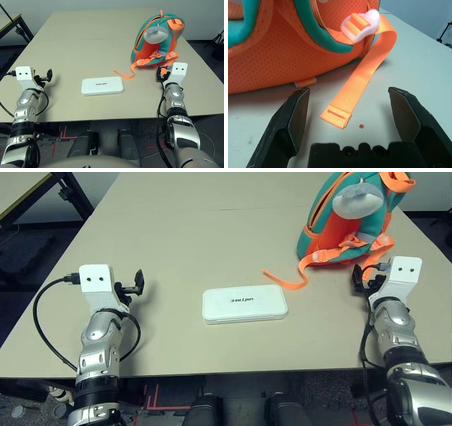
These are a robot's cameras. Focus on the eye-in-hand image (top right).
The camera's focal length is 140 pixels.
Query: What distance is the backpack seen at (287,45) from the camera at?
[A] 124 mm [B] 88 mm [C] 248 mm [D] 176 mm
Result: [A] 124 mm
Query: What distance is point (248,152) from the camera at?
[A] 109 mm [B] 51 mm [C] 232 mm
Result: [A] 109 mm
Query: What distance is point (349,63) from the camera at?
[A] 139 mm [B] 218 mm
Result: [B] 218 mm
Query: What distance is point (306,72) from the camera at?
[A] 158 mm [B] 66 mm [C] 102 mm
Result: [A] 158 mm
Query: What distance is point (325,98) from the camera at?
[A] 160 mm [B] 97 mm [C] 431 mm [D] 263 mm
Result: [A] 160 mm
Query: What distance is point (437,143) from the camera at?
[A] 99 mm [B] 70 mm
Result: [B] 70 mm
